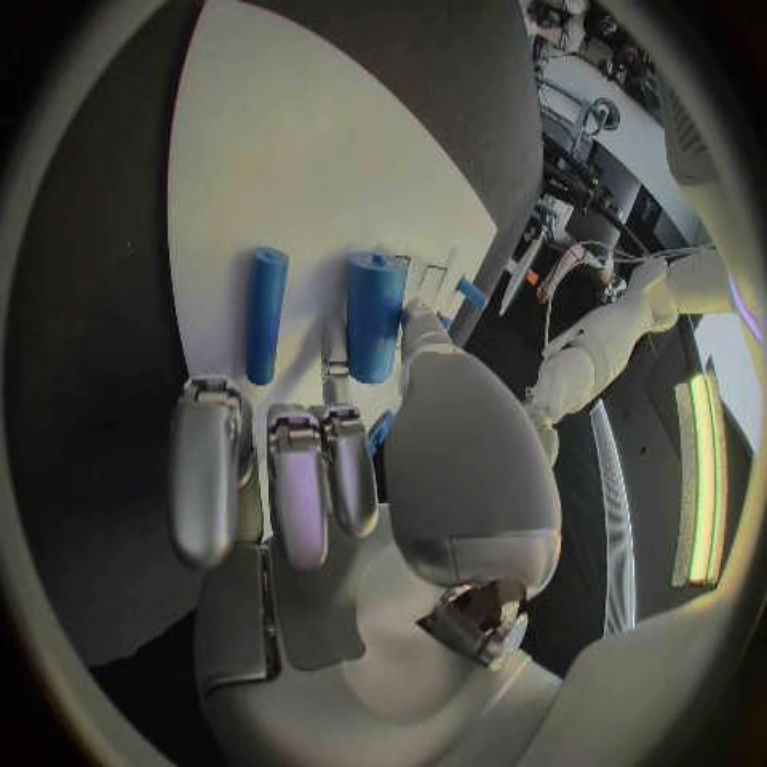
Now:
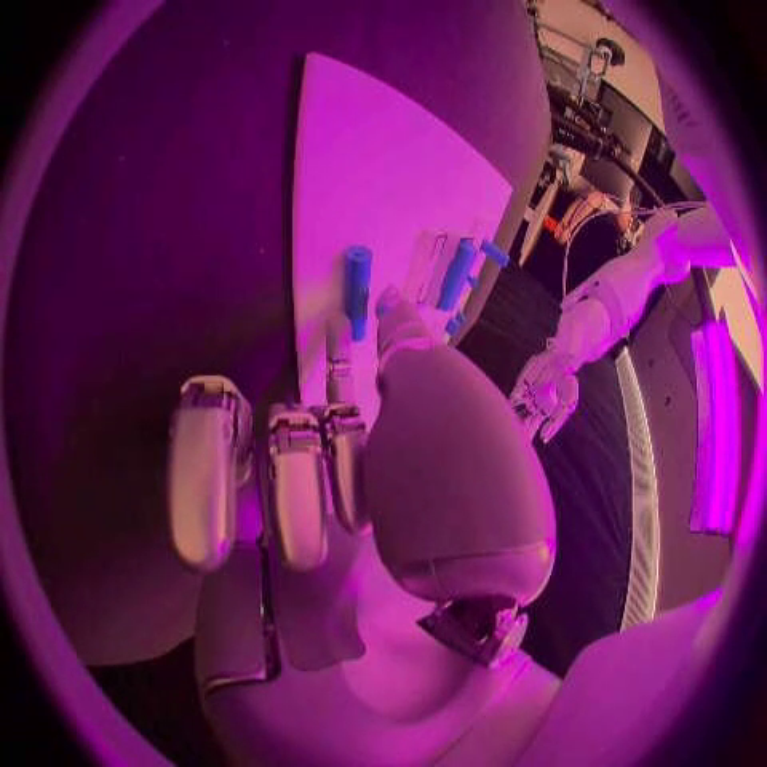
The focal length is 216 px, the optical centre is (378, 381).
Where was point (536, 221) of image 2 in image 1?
[518, 274]
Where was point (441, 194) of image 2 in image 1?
[408, 204]
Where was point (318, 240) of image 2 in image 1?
[211, 227]
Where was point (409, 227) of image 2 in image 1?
[360, 236]
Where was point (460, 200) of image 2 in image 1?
[435, 221]
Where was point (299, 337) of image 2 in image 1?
[191, 358]
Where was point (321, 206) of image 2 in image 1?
[216, 181]
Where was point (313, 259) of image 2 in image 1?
[204, 253]
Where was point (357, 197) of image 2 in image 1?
[273, 175]
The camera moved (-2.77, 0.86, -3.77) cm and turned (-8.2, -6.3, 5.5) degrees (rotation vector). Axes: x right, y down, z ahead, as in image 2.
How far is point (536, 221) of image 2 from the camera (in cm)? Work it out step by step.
In image 1: (518, 274)
Lens distortion: too large to triangulate
Depth: about 111.7 cm
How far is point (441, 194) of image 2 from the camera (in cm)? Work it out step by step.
In image 1: (408, 204)
Lens distortion: too large to triangulate
Depth: about 14.4 cm
